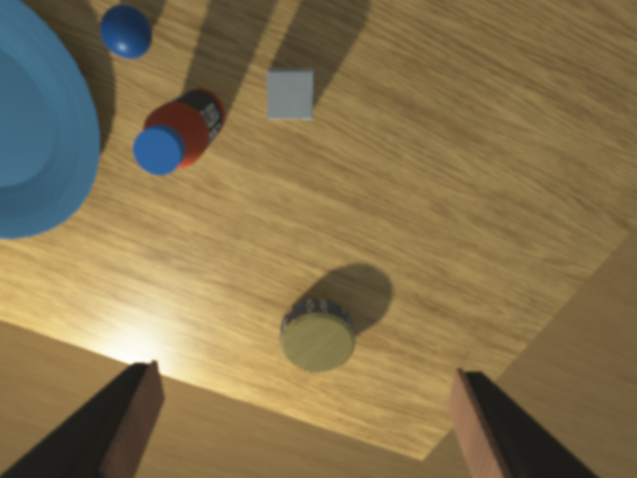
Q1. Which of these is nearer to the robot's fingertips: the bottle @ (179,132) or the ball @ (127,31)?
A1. bottle

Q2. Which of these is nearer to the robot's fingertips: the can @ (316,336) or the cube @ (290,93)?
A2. cube

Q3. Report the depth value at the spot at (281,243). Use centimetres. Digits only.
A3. 45.0

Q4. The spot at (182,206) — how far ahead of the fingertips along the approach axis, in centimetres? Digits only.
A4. 32.3

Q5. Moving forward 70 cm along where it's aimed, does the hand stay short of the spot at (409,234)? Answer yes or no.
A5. no

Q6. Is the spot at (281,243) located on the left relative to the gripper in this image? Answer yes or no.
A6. yes

